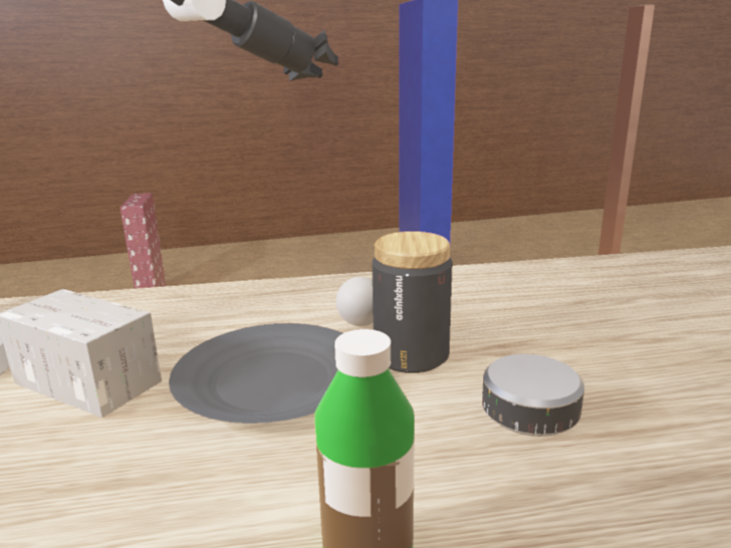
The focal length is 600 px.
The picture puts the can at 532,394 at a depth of 48.9 centimeters.
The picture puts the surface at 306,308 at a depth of 74.4 centimeters.
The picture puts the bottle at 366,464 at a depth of 32.4 centimeters.
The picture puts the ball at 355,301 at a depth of 66.2 centimeters.
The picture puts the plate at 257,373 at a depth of 59.1 centimeters.
